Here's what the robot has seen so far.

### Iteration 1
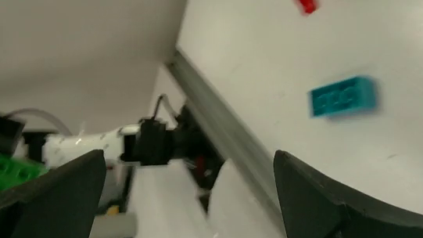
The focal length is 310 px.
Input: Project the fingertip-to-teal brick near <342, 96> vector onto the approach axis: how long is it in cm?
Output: I'd say 13.3 centimeters.
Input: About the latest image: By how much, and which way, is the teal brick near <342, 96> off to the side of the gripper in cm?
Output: Should be 14.8 centimeters right.

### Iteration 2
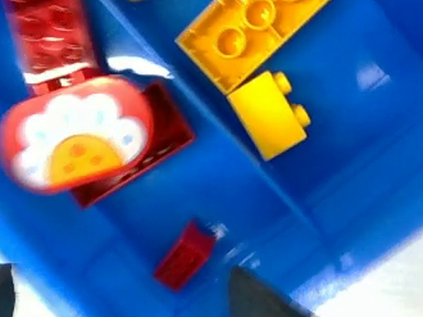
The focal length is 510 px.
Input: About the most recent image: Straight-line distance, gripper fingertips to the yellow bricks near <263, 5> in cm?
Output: I estimate 13.1 centimeters.
